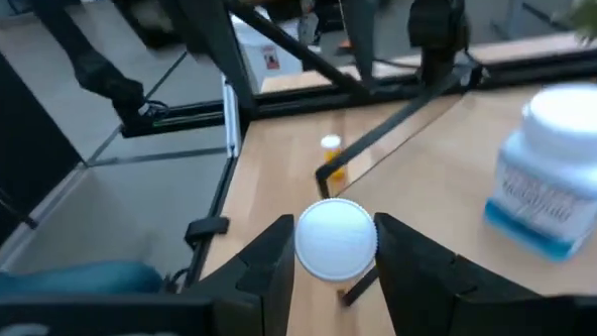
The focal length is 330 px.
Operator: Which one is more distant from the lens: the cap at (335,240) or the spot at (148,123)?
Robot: the spot at (148,123)
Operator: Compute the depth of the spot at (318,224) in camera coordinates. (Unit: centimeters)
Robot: 10.1 cm
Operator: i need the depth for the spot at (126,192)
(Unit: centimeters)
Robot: 195.8 cm
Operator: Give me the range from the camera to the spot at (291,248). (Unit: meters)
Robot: 0.087 m
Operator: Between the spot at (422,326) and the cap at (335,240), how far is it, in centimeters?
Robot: 3.5 cm
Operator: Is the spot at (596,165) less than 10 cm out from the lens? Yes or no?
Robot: no
